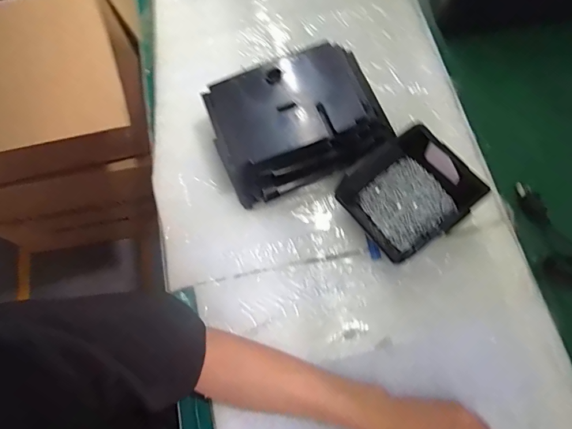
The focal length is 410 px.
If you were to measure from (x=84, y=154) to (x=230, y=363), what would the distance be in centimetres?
62.3

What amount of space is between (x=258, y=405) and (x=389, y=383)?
0.149 m

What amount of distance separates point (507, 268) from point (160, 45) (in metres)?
0.577

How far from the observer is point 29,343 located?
0.744 feet

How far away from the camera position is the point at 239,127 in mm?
494

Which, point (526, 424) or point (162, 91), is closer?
point (526, 424)

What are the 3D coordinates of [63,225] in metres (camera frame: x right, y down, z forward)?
(-0.610, 0.031, 1.120)

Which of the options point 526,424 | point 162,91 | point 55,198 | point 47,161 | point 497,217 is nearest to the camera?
point 526,424

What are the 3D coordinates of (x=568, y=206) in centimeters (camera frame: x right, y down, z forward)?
(41.1, -1.2, 59.4)

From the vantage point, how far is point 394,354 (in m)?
0.467

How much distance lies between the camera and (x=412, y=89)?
0.576 meters

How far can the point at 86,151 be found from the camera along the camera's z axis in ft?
2.778

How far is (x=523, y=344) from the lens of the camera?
44.8 cm

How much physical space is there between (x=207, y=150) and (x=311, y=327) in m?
0.274

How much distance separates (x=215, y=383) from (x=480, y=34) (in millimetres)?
637

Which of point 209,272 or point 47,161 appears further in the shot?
point 47,161

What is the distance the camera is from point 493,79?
0.655m

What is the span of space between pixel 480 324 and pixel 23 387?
43.8 centimetres

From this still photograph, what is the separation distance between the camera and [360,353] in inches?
18.29

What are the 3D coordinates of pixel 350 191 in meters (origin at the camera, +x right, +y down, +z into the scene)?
(0.078, -0.028, 0.494)

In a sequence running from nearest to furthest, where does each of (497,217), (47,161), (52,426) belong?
1. (52,426)
2. (497,217)
3. (47,161)

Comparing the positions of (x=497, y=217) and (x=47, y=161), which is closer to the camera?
(x=497, y=217)

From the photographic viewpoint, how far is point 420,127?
48.9 cm
